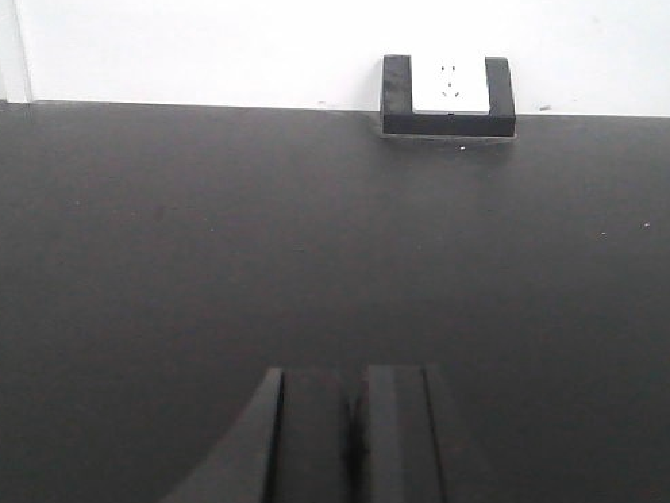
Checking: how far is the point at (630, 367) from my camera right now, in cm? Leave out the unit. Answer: 38.5
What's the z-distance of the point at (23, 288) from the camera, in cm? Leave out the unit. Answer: 44.6
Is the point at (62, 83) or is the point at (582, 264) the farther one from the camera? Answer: point at (62, 83)
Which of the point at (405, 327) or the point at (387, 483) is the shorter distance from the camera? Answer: point at (387, 483)
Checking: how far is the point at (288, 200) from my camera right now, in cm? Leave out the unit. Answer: 58.2
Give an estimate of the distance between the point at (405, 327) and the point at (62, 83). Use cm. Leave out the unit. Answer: 59.5
